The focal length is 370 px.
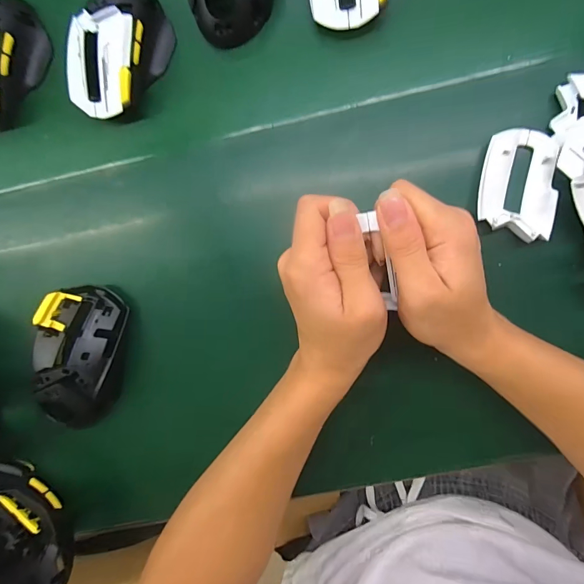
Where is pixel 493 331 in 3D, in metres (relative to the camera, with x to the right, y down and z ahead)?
(0.128, 0.023, 0.227)

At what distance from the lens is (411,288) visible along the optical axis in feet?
0.670

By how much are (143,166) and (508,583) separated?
45.2 centimetres

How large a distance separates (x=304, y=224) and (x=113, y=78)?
218mm

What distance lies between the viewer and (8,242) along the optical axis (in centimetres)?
34.8

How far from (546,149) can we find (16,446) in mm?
494

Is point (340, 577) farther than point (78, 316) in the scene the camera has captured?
Yes

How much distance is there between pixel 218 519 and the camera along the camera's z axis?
0.261 metres

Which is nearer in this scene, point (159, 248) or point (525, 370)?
point (525, 370)

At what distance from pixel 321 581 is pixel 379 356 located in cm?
23.2

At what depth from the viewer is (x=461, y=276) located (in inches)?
7.90

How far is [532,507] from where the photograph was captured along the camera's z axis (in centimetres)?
37.1

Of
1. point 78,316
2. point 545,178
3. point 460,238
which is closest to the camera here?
point 460,238

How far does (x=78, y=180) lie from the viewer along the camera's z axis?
32.8 cm

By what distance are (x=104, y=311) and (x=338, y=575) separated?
0.312 meters

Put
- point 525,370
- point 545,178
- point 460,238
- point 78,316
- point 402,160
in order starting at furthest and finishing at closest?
point 402,160, point 78,316, point 545,178, point 525,370, point 460,238

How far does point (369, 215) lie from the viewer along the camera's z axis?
0.698ft

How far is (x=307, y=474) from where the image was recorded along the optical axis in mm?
293

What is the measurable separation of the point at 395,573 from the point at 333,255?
286mm

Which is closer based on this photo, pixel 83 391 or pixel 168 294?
pixel 83 391

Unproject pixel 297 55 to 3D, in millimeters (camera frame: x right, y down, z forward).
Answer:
(6, -217, 323)

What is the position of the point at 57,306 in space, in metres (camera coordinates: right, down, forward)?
(-0.184, 0.009, 0.319)

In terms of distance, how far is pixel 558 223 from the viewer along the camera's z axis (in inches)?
10.21
